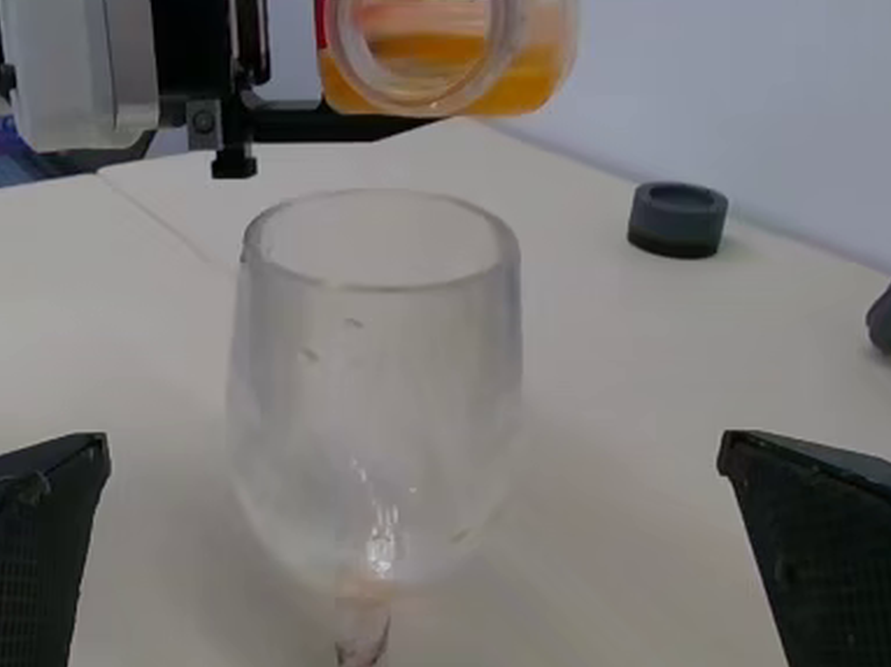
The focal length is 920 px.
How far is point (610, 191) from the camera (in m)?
0.690
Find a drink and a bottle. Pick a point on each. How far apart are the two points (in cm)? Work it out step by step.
Drink: at (459, 77), depth ≈ 18.9 cm
Bottle: at (445, 12), depth ≈ 18.6 cm
Offset in the image plane ≈ 1.3 cm
Depth offset = 18.9 - 18.6 = 0.3 cm
Straight-line distance = √(offset in the image plane² + depth offset²) = √(1.3² + 0.3²) = 1.3 cm
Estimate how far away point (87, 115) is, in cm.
20.1
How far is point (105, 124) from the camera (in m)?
0.204
